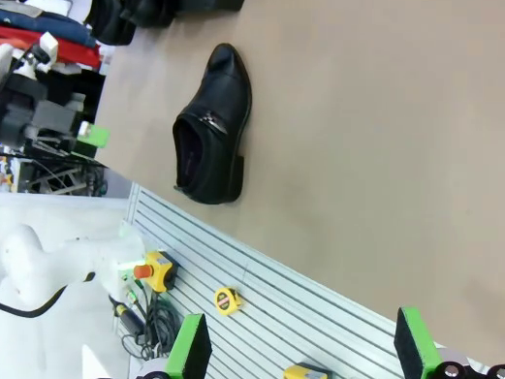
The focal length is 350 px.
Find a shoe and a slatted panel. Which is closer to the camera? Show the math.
Shoe: at (210, 126), depth ≈ 48.4 cm
Slatted panel: at (268, 318), depth ≈ 68.8 cm
Compare the depths: 48.4 < 68.8
Closer to the camera: shoe
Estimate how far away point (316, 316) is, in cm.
62.4
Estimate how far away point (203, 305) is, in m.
0.805
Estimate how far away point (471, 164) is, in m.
0.353
